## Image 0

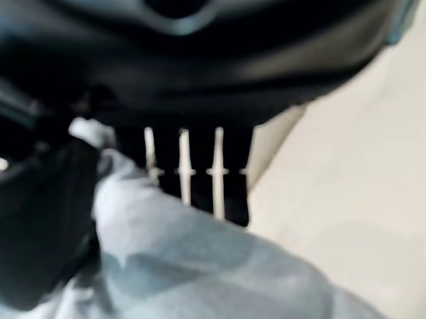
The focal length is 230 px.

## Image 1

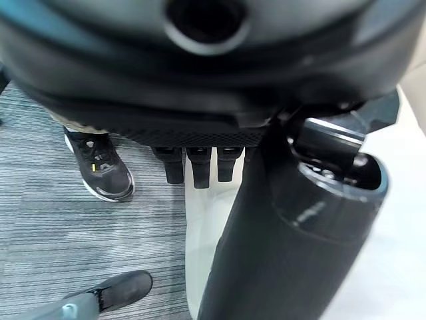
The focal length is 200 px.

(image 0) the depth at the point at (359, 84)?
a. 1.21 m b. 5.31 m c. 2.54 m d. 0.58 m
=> d. 0.58 m
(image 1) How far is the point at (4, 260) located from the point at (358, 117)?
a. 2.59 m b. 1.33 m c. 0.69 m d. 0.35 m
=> c. 0.69 m
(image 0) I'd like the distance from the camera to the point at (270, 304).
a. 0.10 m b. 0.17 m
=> a. 0.10 m
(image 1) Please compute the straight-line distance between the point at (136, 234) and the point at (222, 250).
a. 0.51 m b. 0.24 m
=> a. 0.51 m
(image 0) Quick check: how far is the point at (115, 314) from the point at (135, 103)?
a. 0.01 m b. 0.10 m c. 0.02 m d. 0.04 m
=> b. 0.10 m
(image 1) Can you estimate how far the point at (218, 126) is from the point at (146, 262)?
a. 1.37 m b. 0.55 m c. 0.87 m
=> b. 0.55 m
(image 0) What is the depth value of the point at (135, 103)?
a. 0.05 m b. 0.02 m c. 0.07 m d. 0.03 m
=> c. 0.07 m
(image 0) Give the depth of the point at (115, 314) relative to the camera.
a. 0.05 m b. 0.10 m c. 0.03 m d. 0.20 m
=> b. 0.10 m
